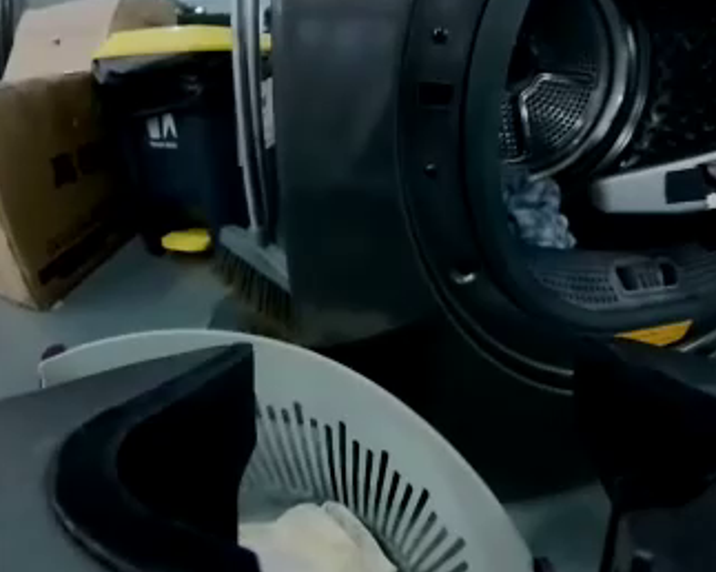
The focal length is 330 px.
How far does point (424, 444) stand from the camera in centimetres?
20.5

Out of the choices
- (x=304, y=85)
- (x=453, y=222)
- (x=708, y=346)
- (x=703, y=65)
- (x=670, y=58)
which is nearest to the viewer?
(x=304, y=85)

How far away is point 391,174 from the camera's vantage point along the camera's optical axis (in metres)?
0.16

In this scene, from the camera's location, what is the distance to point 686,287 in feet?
0.77

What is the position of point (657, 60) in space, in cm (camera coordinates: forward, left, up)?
(38.5, -57.0, 39.1)

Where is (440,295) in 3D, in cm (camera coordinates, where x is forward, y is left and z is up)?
(20.9, -5.0, -0.7)

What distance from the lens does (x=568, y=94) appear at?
1.643 ft

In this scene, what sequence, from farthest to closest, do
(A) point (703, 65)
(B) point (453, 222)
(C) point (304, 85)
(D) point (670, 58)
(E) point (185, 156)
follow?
(E) point (185, 156), (D) point (670, 58), (A) point (703, 65), (B) point (453, 222), (C) point (304, 85)

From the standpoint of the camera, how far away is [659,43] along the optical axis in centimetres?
36.0

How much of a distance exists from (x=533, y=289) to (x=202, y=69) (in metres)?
0.67

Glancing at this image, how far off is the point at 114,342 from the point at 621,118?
834mm

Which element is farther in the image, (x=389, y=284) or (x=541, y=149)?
(x=541, y=149)

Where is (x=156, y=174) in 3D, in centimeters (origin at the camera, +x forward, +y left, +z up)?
(72.8, 48.9, 23.7)

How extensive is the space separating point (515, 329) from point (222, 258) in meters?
0.51

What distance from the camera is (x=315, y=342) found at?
0.799 feet

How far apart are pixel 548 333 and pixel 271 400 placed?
0.23m

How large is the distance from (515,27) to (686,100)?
1.912 feet

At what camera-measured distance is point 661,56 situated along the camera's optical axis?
0.37 m

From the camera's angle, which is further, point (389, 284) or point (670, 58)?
point (670, 58)

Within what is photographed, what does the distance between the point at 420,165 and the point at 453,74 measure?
51 mm

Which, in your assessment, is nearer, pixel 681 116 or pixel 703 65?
pixel 703 65

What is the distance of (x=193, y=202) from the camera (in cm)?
77.3

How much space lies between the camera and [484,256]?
201mm
